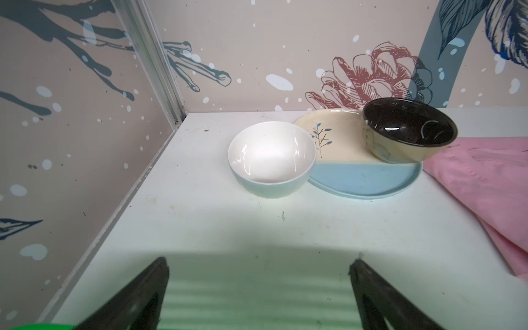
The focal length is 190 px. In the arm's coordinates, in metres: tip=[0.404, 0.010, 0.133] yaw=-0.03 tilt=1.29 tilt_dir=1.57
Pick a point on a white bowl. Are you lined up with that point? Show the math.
White bowl: at (272, 153)
Going straight down, the gripper lands at: (271, 316)
Error right in the image ≈ 0.010 m
Error up in the image ≈ 0.196 m
Image right, in the arm's axes = (cos(yaw), sin(yaw)) = (cos(-0.03), sin(-0.03)) = (1.000, -0.030)
Image up, in the arm's axes = (-sin(yaw), cos(yaw)) = (0.030, 1.000)
Move = error right × image right + error up × image up = 0.010 × (1.000, -0.030) + 0.196 × (0.030, 1.000) = (0.016, 0.196) m
New position = tip + move = (0.404, 0.010) + (0.016, 0.196) = (0.420, 0.206) m
Length of the move = √(0.016² + 0.196²) = 0.197 m
Lined up (within 0.02 m)? 0.197 ≥ 0.02, so no
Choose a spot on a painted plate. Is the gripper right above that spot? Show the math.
Painted plate: at (349, 173)
Going straight down, the gripper lands at: (271, 316)
Error right in the image ≈ 0.125 m
Error up in the image ≈ 0.159 m
Image right, in the arm's axes = (cos(yaw), sin(yaw)) = (cos(-0.03), sin(-0.03)) = (1.000, -0.030)
Image up, in the arm's axes = (-sin(yaw), cos(yaw)) = (0.030, 1.000)
Move = error right × image right + error up × image up = 0.125 × (1.000, -0.030) + 0.159 × (0.030, 1.000) = (0.130, 0.155) m
New position = tip + move = (0.404, 0.010) + (0.130, 0.155) = (0.534, 0.165) m
Length of the move = √(0.130² + 0.155²) = 0.202 m
Lined up (within 0.02 m)? 0.202 ≥ 0.02, so no
